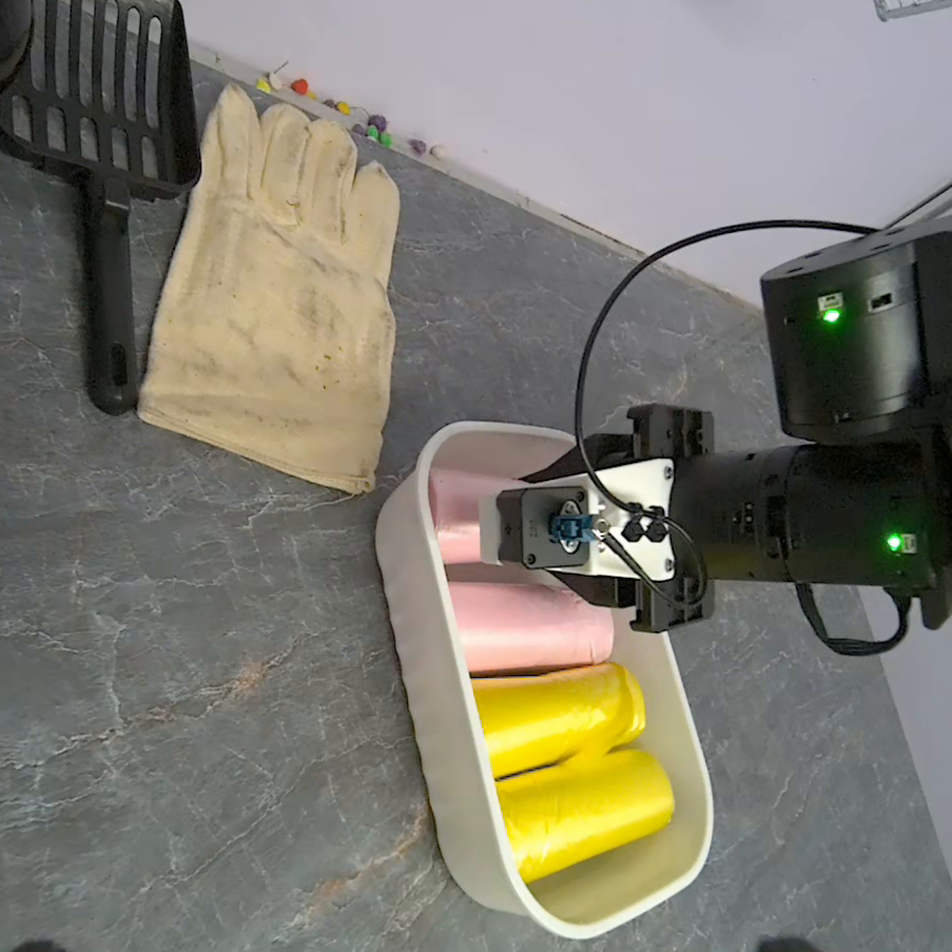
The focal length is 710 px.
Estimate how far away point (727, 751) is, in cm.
53.6
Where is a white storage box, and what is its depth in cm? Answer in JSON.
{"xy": [598, 894], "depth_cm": 35.9}
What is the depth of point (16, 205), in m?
0.34
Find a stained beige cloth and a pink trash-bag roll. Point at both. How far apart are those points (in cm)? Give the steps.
Stained beige cloth: pixel (268, 371), depth ≈ 39.1 cm
Pink trash-bag roll: pixel (528, 626), depth ≈ 38.4 cm
Difference across the image ≈ 19.3 cm
Depth difference = 39.1 - 38.4 = 0.7 cm
Distance = √(difference across the image² + depth difference²) = √(19.3² + 0.7²) = 19.3 cm
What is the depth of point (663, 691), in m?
0.41
